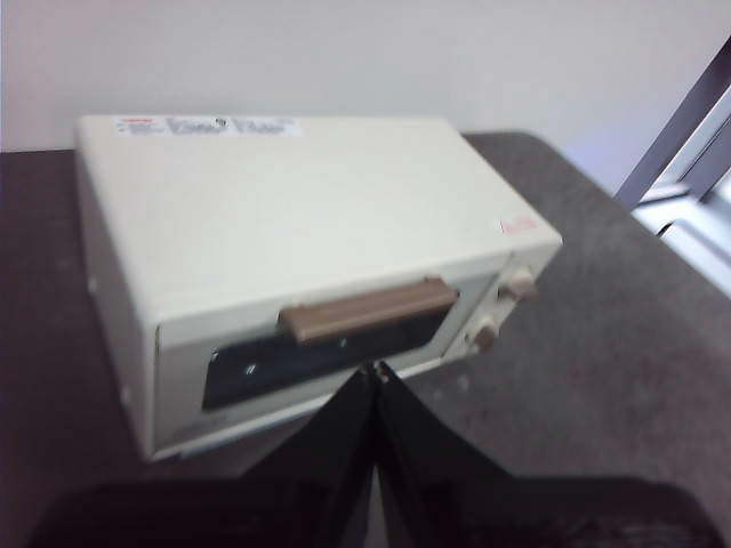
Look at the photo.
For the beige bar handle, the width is 2.7cm.
